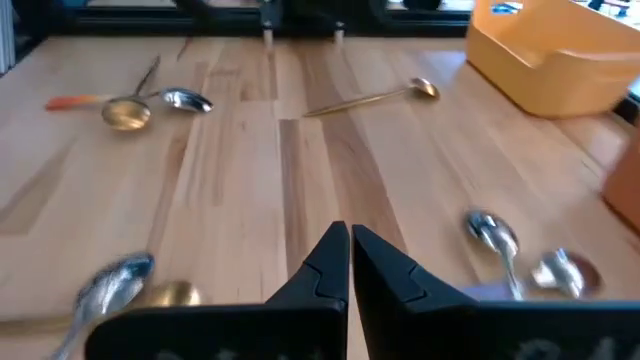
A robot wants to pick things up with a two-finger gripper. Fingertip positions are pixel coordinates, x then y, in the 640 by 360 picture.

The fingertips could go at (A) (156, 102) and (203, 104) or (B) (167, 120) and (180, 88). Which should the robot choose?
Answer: B

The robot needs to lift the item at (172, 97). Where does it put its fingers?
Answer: [[167, 119], [198, 88]]

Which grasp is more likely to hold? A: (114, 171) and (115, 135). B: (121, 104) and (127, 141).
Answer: B

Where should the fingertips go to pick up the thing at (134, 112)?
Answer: [[95, 130], [161, 112]]

